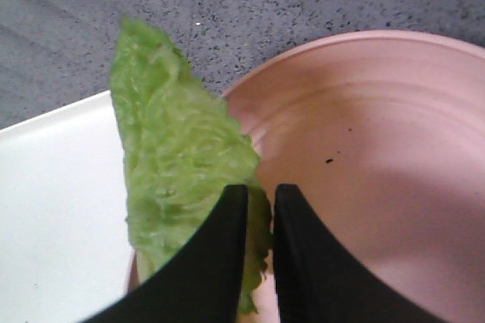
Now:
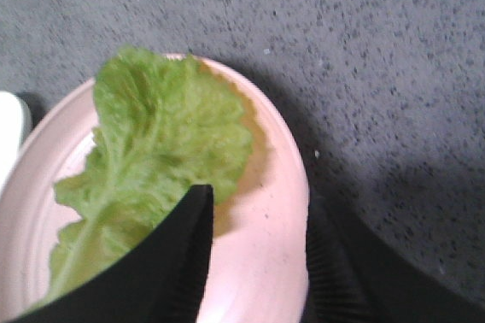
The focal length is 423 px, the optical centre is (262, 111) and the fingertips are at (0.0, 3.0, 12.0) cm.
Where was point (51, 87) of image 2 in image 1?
[202, 73]
